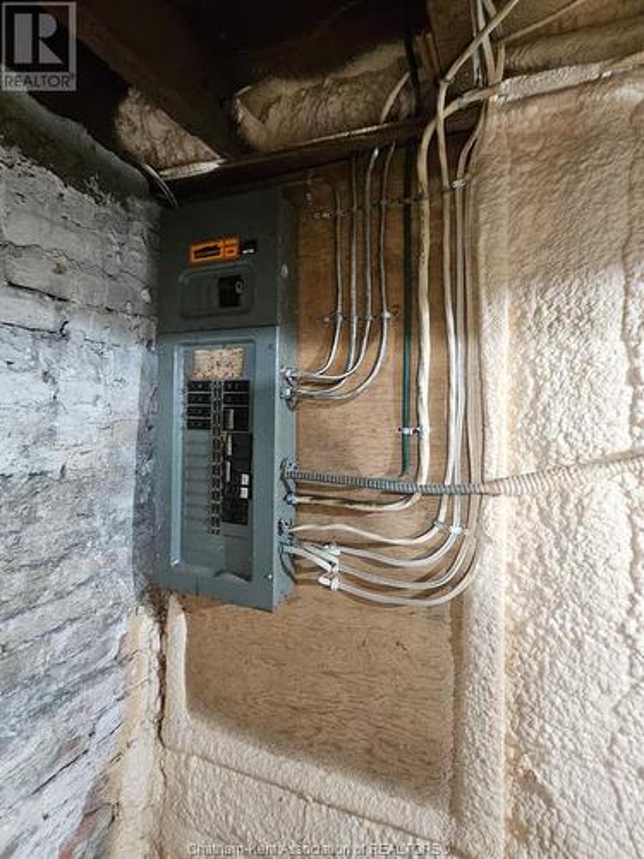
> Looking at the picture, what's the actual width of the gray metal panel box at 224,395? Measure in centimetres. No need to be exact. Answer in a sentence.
From the image, the width of the gray metal panel box at 224,395 is estimated at 27 centimetres.
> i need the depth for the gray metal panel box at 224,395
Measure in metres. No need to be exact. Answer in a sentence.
In camera coordinates, the gray metal panel box at 224,395 has a depth of 1.21 metres.
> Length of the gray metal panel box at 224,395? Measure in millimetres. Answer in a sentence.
Taking its longest dimension, the gray metal panel box at 224,395 measures about 910 millimetres.
